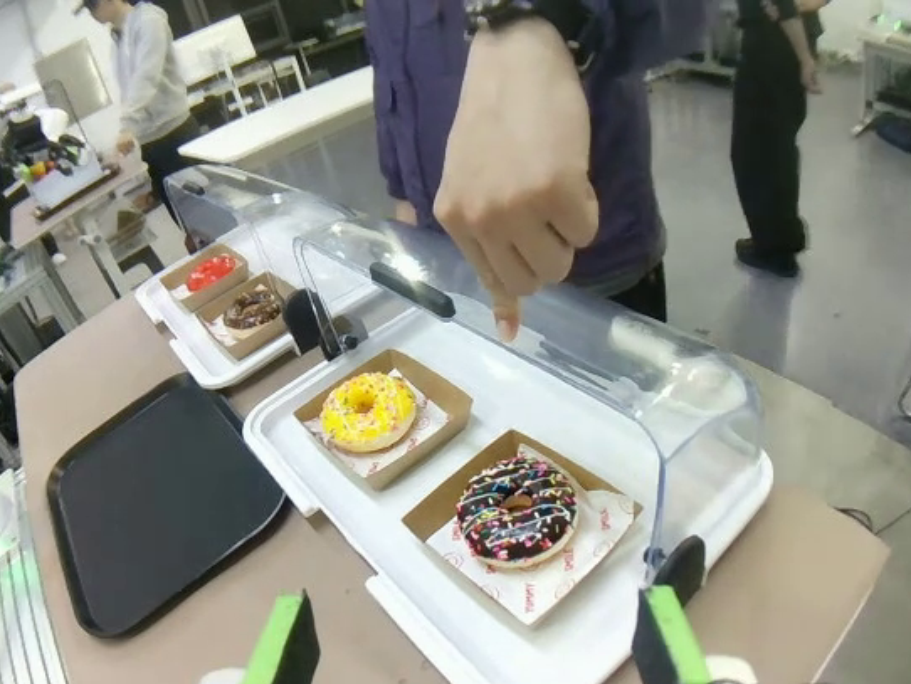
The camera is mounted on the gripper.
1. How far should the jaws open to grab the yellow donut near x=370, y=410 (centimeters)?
9.0 centimeters, roughly.
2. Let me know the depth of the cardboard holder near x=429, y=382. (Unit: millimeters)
That's 596 millimeters.
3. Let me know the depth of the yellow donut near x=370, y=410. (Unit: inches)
The depth is 22.7 inches.
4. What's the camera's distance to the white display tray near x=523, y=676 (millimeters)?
388 millimeters.
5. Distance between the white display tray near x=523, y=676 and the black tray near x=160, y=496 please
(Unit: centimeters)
44.2 centimeters
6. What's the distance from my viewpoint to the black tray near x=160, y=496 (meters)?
Its depth is about 0.622 meters.
